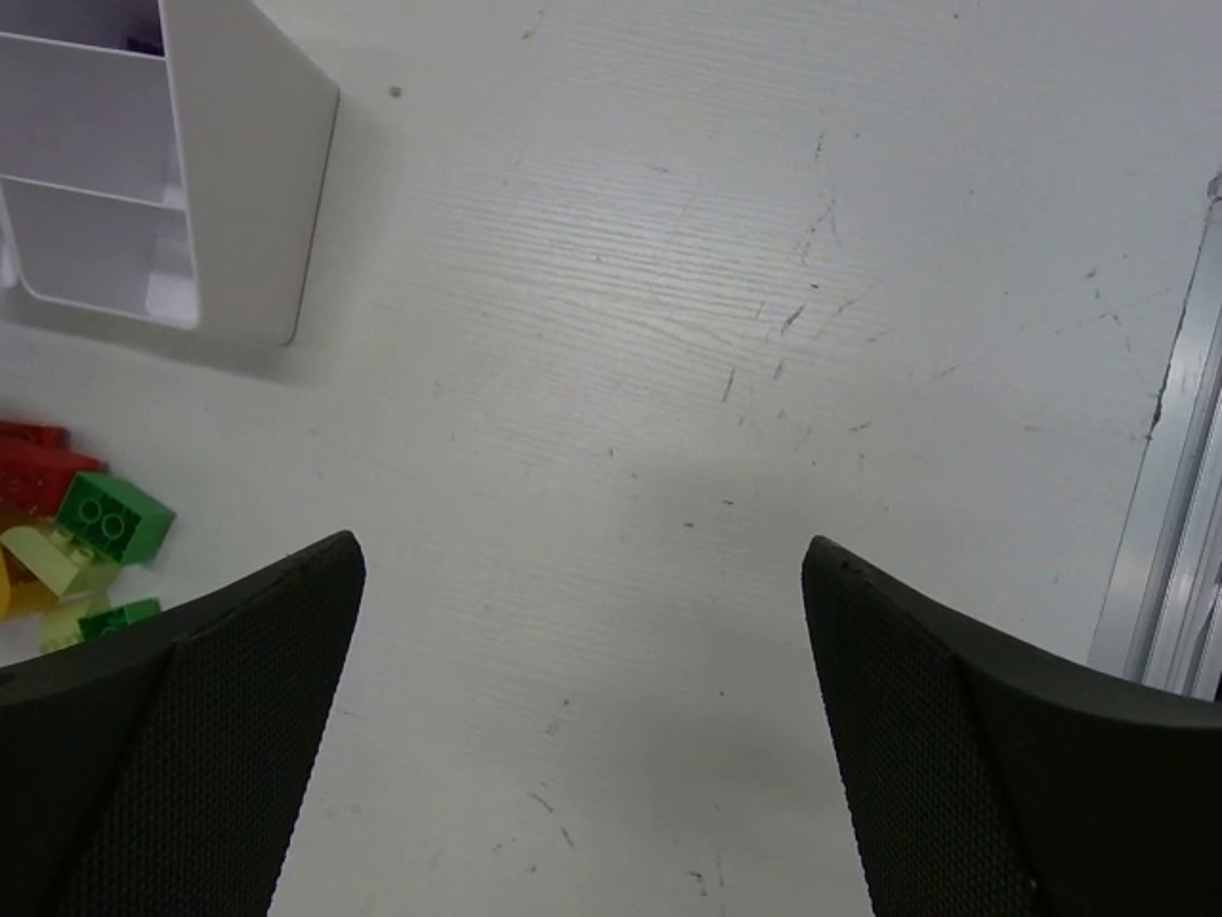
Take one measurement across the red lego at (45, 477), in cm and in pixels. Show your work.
True span ≈ 3.5 cm
Edge pixels: (38, 513), (52, 450)
Span in the image = √((52 − 38)² + (513 − 450)²) = 65 px
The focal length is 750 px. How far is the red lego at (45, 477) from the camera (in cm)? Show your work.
Distance = focal length × true span / span in the image = 750 × 3.5 / 65 = 40.4 cm
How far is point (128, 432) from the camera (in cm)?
41.4
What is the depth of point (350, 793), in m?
0.398
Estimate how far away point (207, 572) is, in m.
0.408
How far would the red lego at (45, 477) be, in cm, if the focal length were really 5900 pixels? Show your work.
Distance = focal length × true span / span in the image = 5900 × 3.5 / 65 = 317.7 cm
